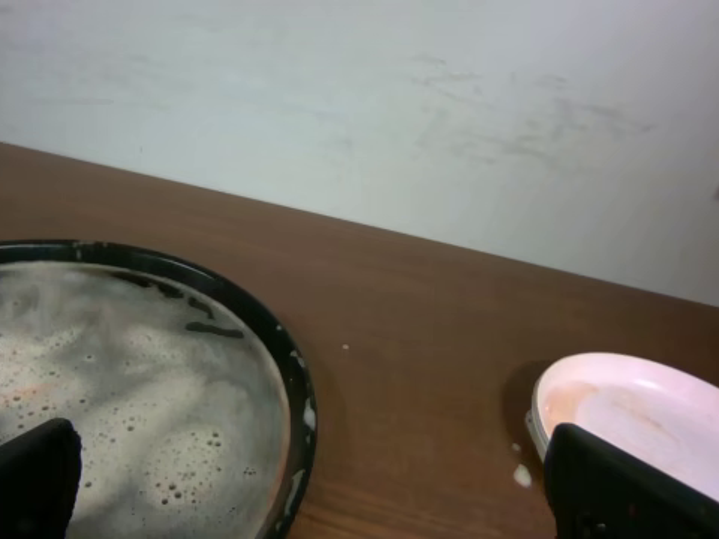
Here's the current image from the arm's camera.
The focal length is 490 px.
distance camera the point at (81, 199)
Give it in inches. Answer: 20.9
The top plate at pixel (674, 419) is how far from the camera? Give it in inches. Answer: 15.6
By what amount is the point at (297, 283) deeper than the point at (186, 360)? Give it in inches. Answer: 5.2
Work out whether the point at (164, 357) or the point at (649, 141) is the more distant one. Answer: point at (649, 141)
